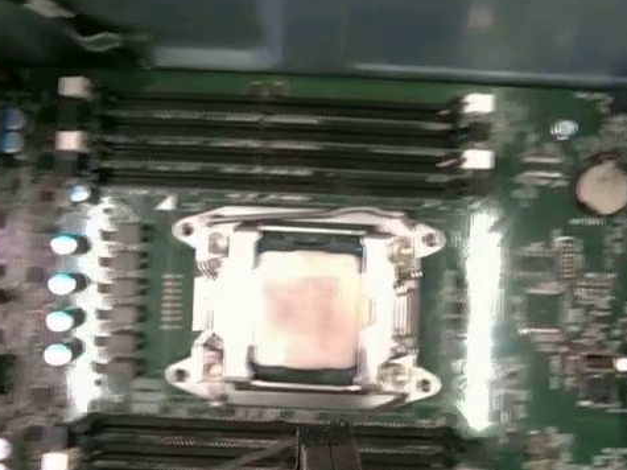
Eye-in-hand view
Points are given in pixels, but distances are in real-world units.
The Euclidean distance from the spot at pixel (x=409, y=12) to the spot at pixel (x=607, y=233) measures 12.0 centimetres.
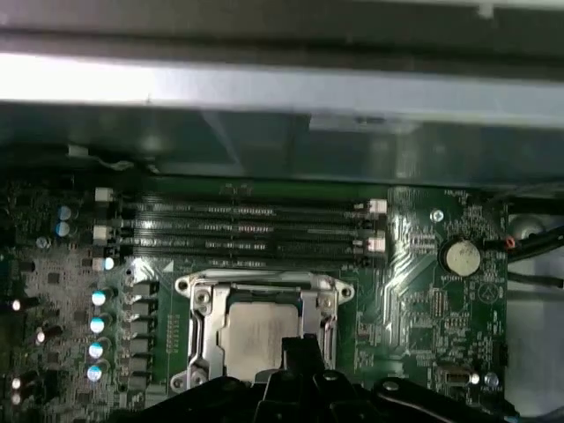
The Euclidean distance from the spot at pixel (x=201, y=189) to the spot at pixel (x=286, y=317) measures 8.7 centimetres.
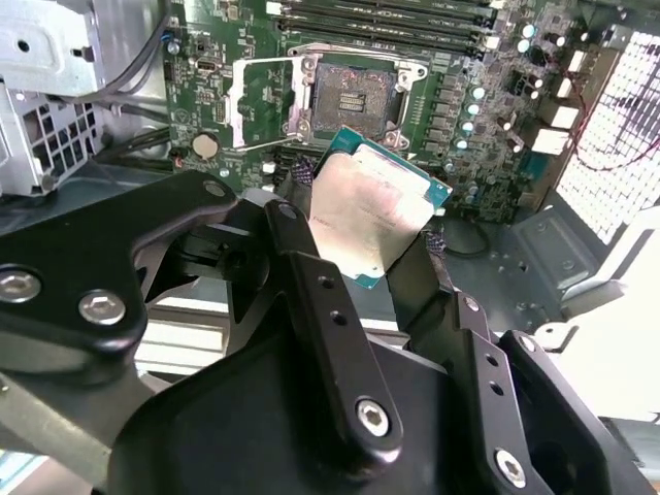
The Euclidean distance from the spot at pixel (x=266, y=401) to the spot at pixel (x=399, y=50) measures 28.6 centimetres.
